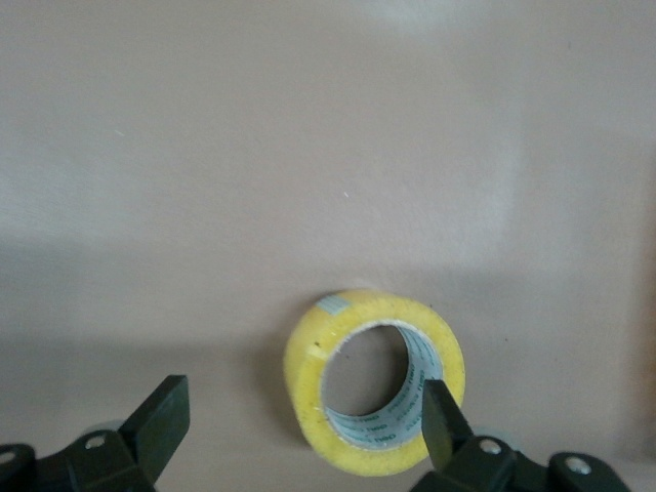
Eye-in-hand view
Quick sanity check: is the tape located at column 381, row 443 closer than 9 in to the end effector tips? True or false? true
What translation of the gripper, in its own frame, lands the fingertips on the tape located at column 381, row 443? right: 1.6 in, then down: 2.5 in, then forward: 2.9 in
